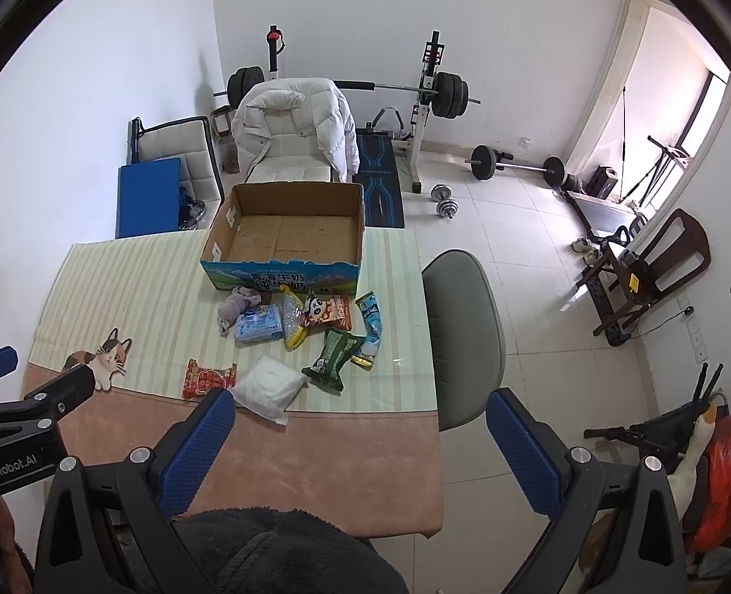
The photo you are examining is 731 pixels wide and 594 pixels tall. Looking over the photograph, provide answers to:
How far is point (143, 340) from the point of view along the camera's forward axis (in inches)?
21.56

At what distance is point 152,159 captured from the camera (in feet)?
3.21

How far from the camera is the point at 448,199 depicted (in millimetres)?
1777

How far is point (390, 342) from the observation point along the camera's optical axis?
600 mm

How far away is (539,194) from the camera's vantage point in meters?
2.14

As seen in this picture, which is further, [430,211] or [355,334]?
[430,211]

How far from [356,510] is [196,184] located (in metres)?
1.35

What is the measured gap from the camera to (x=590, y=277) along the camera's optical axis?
1560 mm

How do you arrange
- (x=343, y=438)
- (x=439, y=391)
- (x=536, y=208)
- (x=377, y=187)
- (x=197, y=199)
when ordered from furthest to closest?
1. (x=536, y=208)
2. (x=377, y=187)
3. (x=197, y=199)
4. (x=439, y=391)
5. (x=343, y=438)

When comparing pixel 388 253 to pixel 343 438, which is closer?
pixel 343 438

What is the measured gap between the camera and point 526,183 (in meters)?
2.20

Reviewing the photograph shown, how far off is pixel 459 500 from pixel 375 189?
1.64 metres

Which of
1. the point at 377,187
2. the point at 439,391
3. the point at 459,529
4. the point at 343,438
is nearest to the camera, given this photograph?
the point at 343,438

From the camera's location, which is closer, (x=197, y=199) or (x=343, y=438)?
(x=343, y=438)

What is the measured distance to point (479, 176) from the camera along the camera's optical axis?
208.6 centimetres

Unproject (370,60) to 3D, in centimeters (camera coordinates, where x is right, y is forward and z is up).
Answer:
(4.0, 154.1, 156.9)

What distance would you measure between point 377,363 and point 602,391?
5.111 feet

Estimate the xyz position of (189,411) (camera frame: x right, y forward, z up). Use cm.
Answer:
(-34.6, 48.5, -22.4)

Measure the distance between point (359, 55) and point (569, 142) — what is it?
1.94 meters

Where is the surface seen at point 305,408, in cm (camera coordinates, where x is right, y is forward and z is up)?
(-11.0, 51.3, -20.3)

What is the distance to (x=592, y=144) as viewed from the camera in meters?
1.86

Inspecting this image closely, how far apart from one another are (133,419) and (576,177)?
3.27m

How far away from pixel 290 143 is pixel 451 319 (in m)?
1.23
